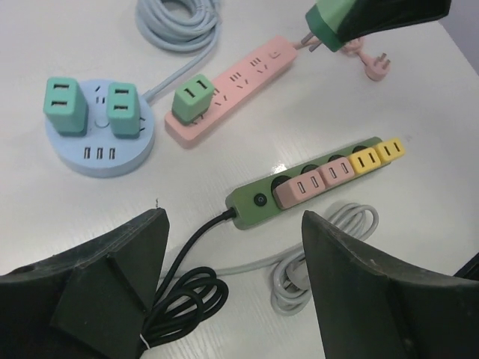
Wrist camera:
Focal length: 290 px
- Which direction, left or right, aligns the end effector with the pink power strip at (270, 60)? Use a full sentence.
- Compared with the jaws, the pink power strip at (270, 60) is off to the right.
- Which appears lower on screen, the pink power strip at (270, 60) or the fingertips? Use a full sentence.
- The fingertips are lower in the 2D image.
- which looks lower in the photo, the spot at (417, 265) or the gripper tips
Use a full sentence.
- In the photo, the spot at (417, 265) appears lower than the gripper tips.
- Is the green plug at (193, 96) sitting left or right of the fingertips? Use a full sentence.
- In this image, the green plug at (193, 96) sits on the gripper's left.
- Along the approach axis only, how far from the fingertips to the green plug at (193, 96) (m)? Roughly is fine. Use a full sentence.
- The axial distance from the jaws to the green plug at (193, 96) is 0.18 meters.
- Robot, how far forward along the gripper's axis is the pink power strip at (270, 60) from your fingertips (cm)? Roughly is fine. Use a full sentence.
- The gripper's remaining advance to be level with the pink power strip at (270, 60) is 31 centimeters.
